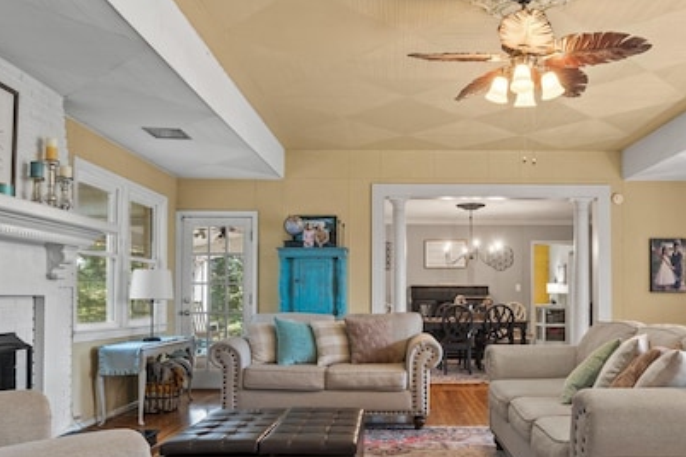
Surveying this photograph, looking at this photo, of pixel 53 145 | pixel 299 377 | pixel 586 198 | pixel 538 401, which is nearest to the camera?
pixel 538 401

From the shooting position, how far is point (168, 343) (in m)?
5.61

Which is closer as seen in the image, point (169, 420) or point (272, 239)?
point (169, 420)

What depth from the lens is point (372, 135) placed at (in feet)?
21.1

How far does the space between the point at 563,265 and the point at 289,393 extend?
27.6 ft

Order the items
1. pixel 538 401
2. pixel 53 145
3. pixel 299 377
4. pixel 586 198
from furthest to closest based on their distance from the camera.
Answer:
pixel 586 198 → pixel 299 377 → pixel 53 145 → pixel 538 401

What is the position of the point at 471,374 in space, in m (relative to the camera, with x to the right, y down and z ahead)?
(1.59, 1.81, 7.81)

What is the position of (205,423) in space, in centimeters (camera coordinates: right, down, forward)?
(-67, 96, 323)

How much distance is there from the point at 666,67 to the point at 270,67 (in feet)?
8.89

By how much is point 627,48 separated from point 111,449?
2.76 meters

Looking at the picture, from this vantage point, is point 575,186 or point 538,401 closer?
point 538,401

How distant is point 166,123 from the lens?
16.2 feet

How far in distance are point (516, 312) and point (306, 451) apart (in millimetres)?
6780

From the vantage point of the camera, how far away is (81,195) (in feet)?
17.3

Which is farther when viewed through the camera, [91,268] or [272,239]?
[272,239]

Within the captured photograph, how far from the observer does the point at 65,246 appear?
13.7 ft

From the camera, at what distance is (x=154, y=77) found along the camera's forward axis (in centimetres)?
387

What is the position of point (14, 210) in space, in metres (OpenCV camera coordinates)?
(-1.61, -0.08, 3.42)

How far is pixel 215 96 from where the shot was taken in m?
4.48

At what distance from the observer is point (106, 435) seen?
151cm

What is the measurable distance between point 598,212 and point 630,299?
102 centimetres

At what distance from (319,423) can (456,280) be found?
9.11 metres

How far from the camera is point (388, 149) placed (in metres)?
6.99
